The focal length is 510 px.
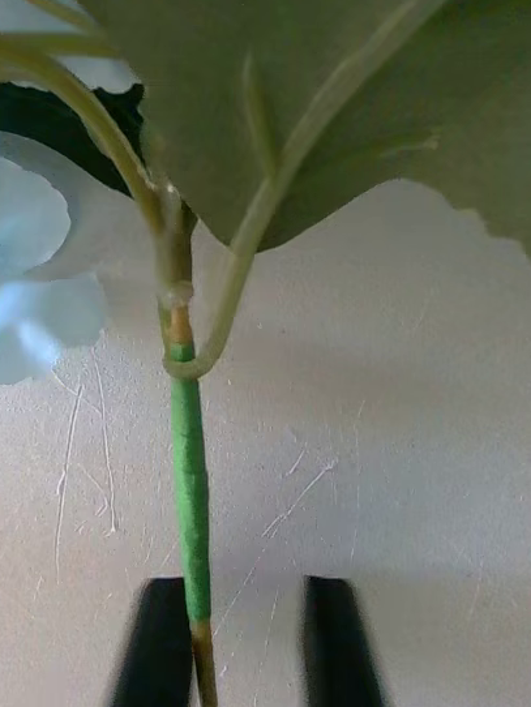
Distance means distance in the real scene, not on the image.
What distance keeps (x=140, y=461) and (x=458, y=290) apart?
74 millimetres

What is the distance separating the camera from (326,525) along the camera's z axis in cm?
11.2

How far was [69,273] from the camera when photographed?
9.9 cm

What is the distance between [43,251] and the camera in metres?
0.097

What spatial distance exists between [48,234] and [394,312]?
6.9 cm

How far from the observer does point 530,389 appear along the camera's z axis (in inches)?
4.21

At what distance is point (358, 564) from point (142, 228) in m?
0.085

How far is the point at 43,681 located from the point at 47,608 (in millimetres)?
19

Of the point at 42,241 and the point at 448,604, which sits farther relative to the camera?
the point at 448,604

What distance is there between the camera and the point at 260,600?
0.115m

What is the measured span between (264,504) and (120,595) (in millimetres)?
38

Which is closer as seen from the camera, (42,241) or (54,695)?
(42,241)

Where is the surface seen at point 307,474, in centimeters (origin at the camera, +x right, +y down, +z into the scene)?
(0.9, 2.5, 10.9)

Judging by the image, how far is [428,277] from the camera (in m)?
0.101

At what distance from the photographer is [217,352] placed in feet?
0.335

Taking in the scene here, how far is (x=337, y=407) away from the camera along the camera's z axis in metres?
0.106

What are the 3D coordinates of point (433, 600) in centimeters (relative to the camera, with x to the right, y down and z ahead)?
(3.8, 5.5, 11.6)

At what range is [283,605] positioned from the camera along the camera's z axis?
4.54 inches

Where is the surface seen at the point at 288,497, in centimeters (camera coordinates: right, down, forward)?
(0.5, 3.1, 11.0)

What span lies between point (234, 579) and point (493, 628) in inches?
2.38
